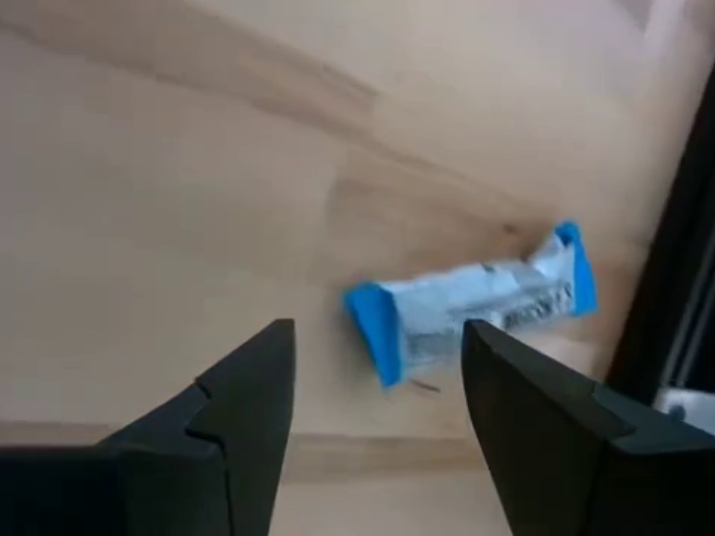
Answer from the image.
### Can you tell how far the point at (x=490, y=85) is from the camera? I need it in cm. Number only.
15.7

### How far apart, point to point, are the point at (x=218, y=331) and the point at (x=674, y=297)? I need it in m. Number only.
0.191

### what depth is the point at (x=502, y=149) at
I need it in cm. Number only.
16.5

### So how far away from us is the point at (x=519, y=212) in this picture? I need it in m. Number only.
0.174

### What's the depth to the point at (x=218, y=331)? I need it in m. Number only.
0.131

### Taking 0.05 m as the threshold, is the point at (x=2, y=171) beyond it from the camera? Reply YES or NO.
YES

